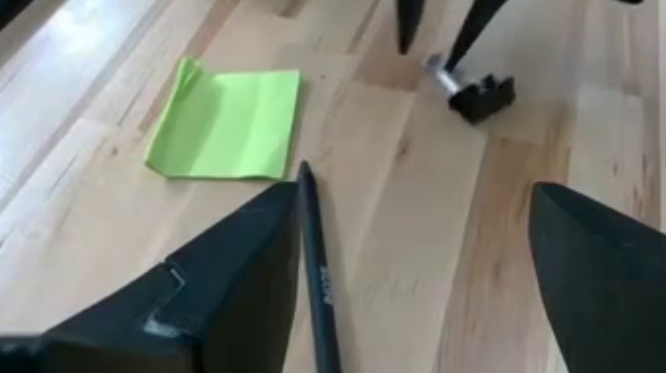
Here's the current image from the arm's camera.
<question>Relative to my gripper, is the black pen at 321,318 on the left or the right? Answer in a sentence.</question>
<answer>With the gripper as reference, the black pen at 321,318 sits to the left.</answer>
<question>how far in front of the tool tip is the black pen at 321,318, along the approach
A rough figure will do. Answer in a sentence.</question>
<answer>The fingertips would draw level with the black pen at 321,318 after a forward move of 13 centimeters.</answer>
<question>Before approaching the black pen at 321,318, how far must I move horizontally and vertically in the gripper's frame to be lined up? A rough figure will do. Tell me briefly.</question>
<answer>Move 3 centimeters left and 12 centimeters down.</answer>
